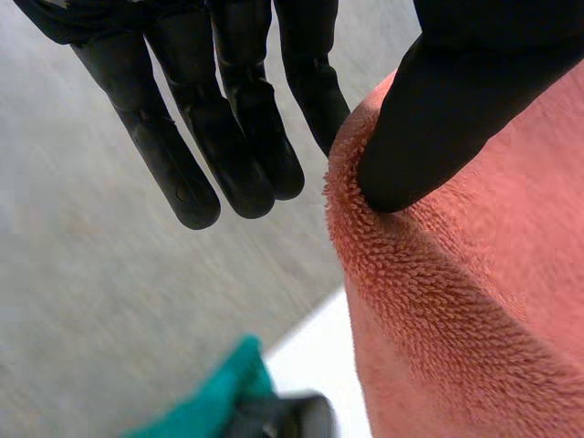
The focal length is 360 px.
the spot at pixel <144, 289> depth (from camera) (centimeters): 63
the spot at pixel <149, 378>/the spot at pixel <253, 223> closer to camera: spot at pixel <149, 378>
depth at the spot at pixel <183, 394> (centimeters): 64
